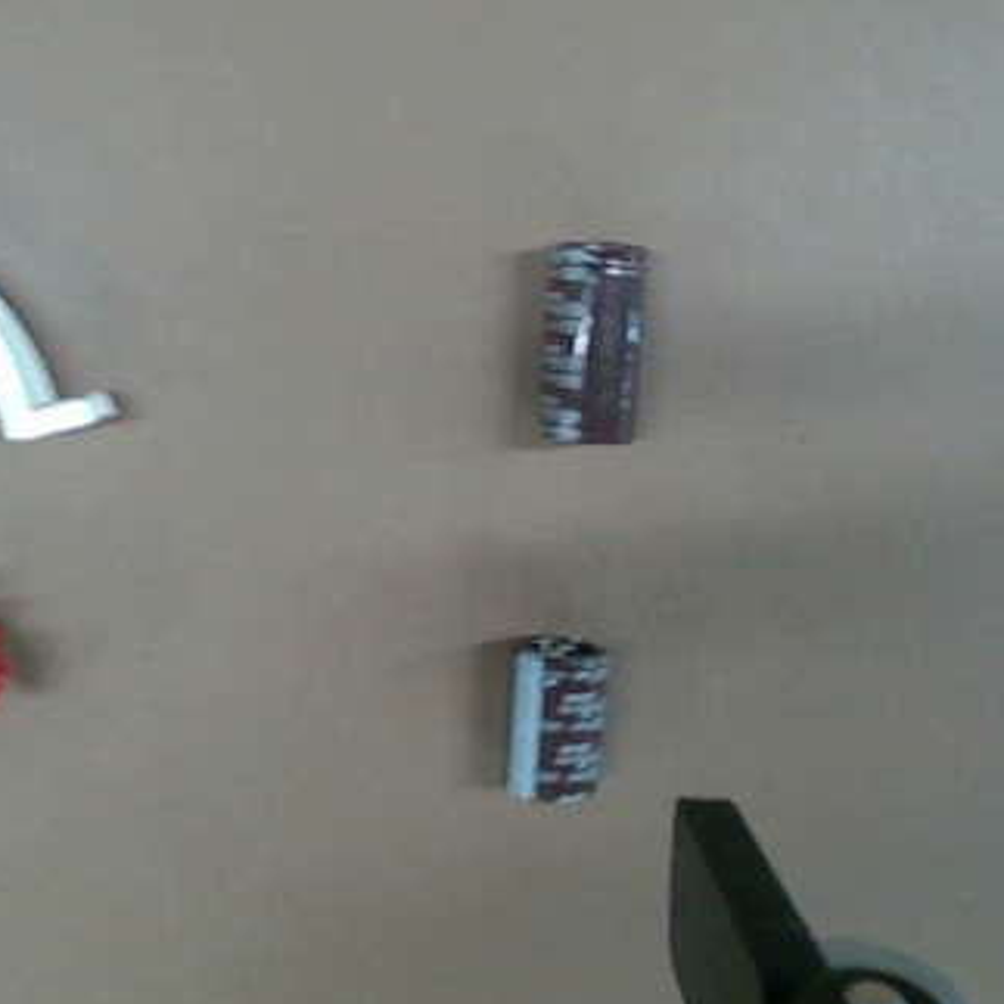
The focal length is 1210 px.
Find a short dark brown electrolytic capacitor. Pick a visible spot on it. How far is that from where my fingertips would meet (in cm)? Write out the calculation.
Where the fingertips would meet: pixel (316, 863), depth ≈ 16.4 cm
Short dark brown electrolytic capacitor: pixel (592, 331), depth ≈ 36.3 cm
Ahead = object depth − fingertip depth = 36.3 − 16.4 = 19.9 cm
Right of the fingertips ≈ 7.0 cm
Down from the fingertips ≈ -8.5 cm
Straight-line distance = √(ahead² + right² + down²) = √(19.9² + 7.0² + (-8.5)²) = 22.7 cm
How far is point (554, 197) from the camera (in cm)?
38.9
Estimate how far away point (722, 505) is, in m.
0.400
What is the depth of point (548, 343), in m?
0.374
